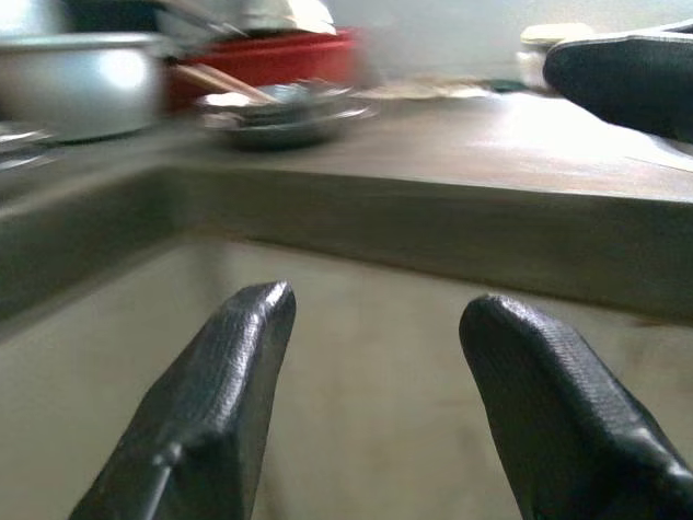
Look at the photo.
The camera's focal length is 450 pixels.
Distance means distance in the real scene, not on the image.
Question: distance from the point at (107, 255) to the point at (673, 181)? A rough figure will do. Reply in plain English.
Answer: The distance from the point at (107, 255) to the point at (673, 181) is 45 cm.

Question: From the viewpoint of this shot, is the point at (53, 312) under 17 cm away? Reply YES or NO.
Answer: NO

Question: How far does the point at (143, 234) sit from the point at (291, 127)? A rough figure will do. Reply in plain English.
Answer: The estimated distance from the point at (143, 234) to the point at (291, 127) is 18 cm.

